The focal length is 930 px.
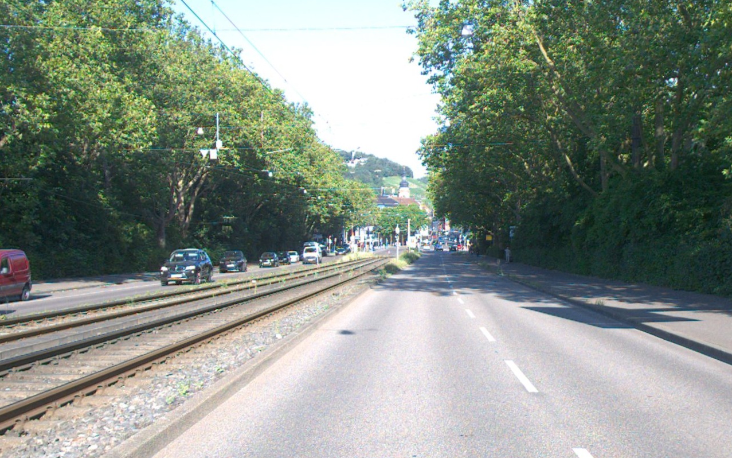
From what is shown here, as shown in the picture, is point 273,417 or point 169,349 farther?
point 169,349

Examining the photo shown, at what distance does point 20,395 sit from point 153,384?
51.9 inches

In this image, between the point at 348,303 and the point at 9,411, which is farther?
the point at 348,303

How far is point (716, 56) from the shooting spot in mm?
22780

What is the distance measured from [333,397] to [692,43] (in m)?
19.4

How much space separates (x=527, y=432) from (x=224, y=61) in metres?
73.7

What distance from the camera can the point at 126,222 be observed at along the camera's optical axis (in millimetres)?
66874

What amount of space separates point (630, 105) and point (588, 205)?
13291mm

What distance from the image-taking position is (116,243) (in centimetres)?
6217

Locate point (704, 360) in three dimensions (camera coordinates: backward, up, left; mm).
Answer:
(-13202, -1839, -4970)

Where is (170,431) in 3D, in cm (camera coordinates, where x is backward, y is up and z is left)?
(-751, -154, 155)

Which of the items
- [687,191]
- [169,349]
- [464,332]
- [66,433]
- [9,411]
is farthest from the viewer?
[687,191]

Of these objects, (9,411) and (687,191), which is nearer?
(9,411)

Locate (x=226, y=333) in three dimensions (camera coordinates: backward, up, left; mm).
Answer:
(-15877, -1688, 2344)

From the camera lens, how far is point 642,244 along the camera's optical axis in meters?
37.6

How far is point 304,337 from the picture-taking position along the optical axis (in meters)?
16.1

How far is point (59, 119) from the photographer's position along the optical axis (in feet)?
135

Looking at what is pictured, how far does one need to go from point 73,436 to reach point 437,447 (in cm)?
277

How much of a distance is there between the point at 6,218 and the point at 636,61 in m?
34.7

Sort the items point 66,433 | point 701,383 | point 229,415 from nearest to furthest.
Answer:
point 66,433 < point 229,415 < point 701,383

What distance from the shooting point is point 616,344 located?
1526cm

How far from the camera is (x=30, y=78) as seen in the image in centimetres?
3805

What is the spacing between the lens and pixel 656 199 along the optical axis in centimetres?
3683
